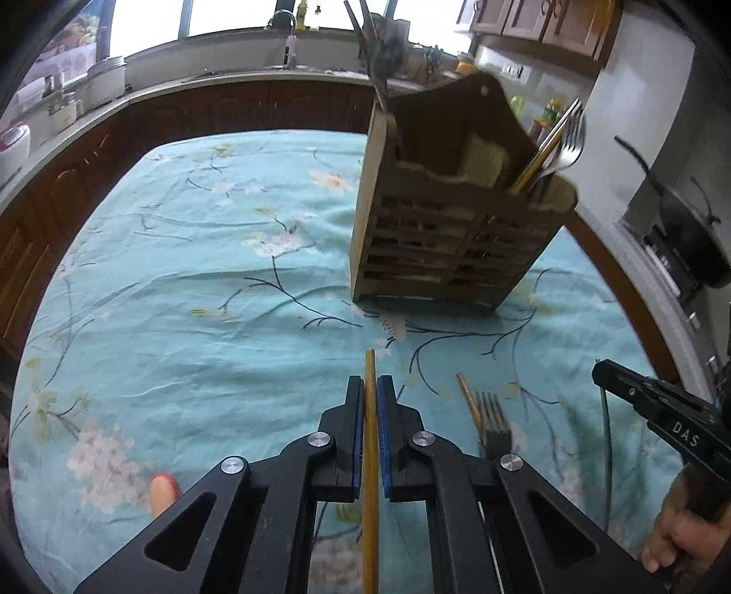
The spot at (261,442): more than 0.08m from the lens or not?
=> Yes.
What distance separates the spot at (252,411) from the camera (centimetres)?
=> The spot at (252,411) sits about 16.8cm away.
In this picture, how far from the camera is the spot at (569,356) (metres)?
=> 0.251m.
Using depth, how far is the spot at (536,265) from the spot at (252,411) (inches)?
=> I get 14.6in.
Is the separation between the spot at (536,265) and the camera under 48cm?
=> Yes.
